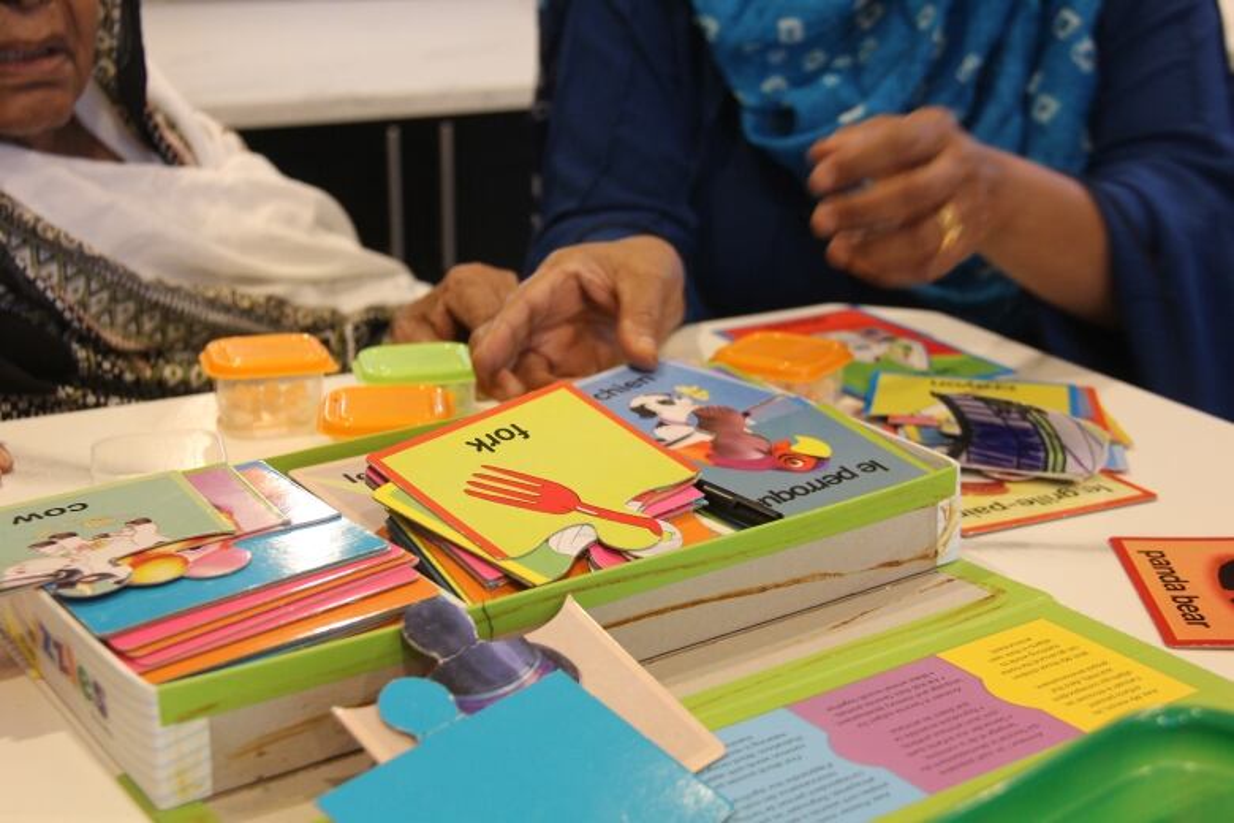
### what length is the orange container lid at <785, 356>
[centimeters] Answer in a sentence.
The estimate for the length of the orange container lid at <785, 356> is 6.1 cm.

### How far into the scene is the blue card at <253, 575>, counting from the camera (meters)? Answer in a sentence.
The distance between the lens and the blue card at <253, 575> is 0.679 m.

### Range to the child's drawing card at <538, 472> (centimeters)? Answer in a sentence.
From where the picture was taken, the child's drawing card at <538, 472> is about 76.2 cm away.

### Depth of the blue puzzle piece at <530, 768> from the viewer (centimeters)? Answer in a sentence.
The depth of the blue puzzle piece at <530, 768> is 62.1 cm.

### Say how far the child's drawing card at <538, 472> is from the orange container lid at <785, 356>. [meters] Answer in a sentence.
The vector from the child's drawing card at <538, 472> to the orange container lid at <785, 356> has a length of 0.224 m.

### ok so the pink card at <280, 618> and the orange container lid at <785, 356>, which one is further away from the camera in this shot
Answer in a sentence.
Between the orange container lid at <785, 356> and the pink card at <280, 618>, the one that lies farther from the camera is the orange container lid.

